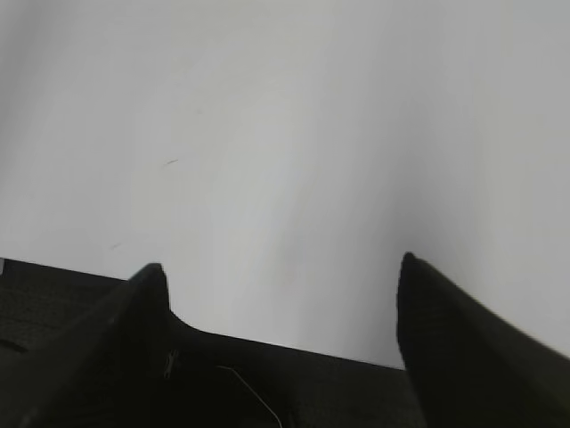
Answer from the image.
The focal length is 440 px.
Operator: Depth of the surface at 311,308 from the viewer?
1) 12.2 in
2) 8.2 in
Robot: 1
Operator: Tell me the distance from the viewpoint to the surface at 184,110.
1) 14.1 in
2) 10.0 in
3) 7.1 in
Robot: 1
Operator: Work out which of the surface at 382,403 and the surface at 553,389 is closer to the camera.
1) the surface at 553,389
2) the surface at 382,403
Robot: 1
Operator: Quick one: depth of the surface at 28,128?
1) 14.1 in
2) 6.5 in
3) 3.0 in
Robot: 1
